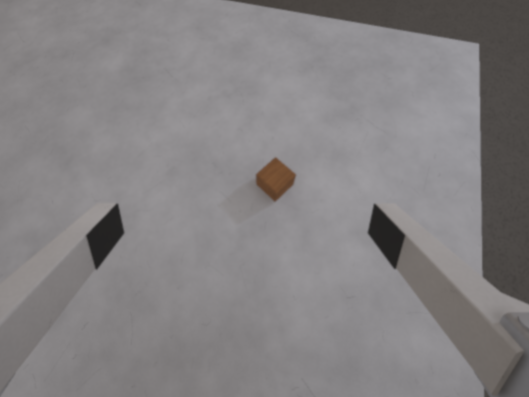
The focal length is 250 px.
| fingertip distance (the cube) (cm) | 15.8 |
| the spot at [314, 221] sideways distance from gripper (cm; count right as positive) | 7.2 |
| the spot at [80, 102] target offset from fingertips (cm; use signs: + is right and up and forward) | (-23.6, 1.5, 28.2) |
